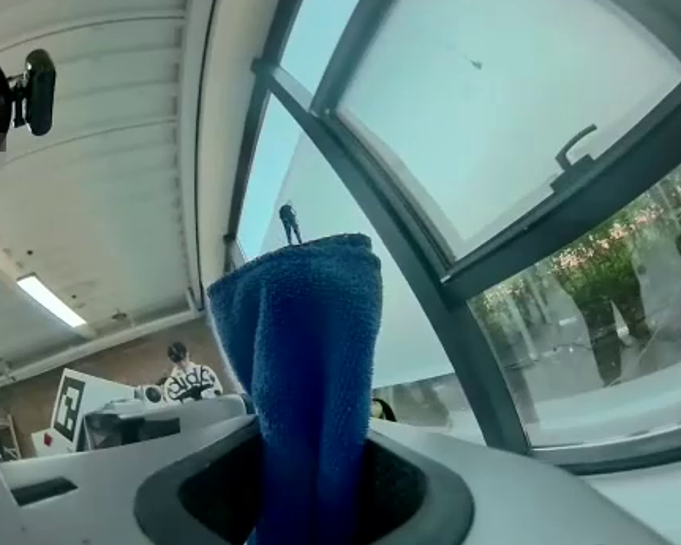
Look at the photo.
From where the picture was taken, the cloth at <302, 376> is about 8cm away.
The z-distance from the camera to the point at <198, 215> is 192cm.
Seen from the camera, of the point at <158, 334> and the point at <327, 379> the further one is the point at <158, 334>.
Measured from the camera, the point at <165, 266> is 252cm away.
Seen from the camera, the point at <191, 114> lies at a depth of 122cm.
Measured in 3D, the distance from the point at <191, 114> to the point at <198, 215> is 94cm.
A string stretched from the point at <327, 379> to the cloth at <302, 376> would measure 1cm.
